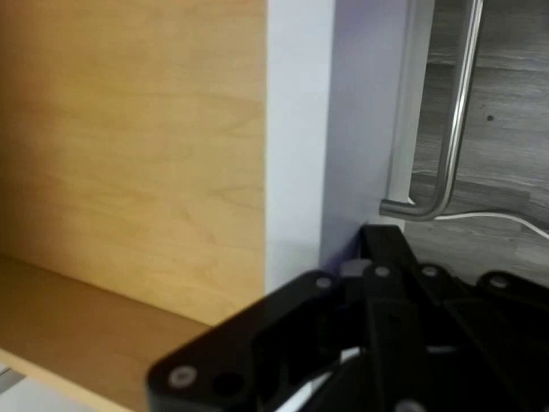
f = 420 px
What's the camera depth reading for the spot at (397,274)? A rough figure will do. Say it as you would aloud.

one hundred twenty-four millimetres

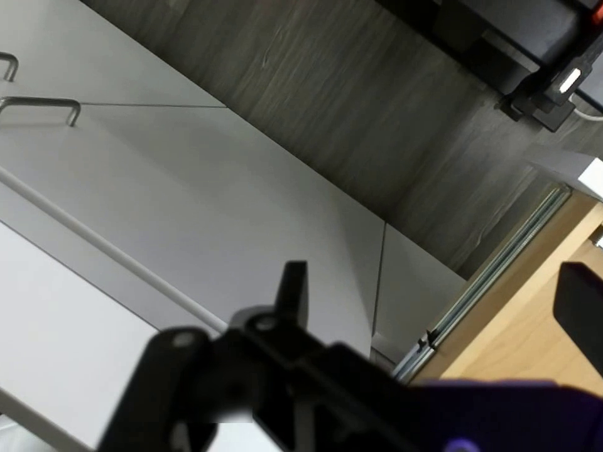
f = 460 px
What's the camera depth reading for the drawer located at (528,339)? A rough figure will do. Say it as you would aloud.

four hundred thirty-seven millimetres

